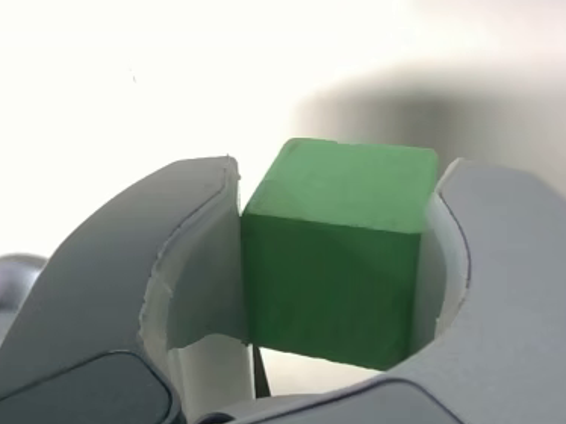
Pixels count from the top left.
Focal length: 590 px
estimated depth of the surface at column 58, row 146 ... 29.1 centimeters
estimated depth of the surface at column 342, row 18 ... 23.1 centimeters
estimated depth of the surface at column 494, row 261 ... 8.0 centimeters
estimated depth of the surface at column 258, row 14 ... 23.7 centimeters
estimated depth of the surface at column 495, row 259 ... 8.0 centimeters
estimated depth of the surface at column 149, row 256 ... 8.7 centimeters
